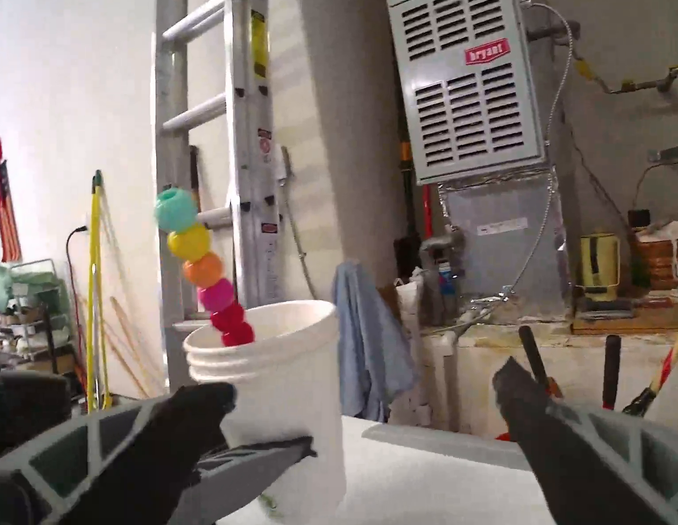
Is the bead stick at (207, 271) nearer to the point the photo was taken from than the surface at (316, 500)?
Yep

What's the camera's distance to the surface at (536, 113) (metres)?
1.026 metres from the camera.

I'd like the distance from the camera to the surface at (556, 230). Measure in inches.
Its depth is about 47.2 inches.

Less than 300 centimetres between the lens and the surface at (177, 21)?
Yep

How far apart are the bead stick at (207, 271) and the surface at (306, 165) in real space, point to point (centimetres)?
Looks like 126.9 centimetres.

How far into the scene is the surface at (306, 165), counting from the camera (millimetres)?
About 1413 millimetres.

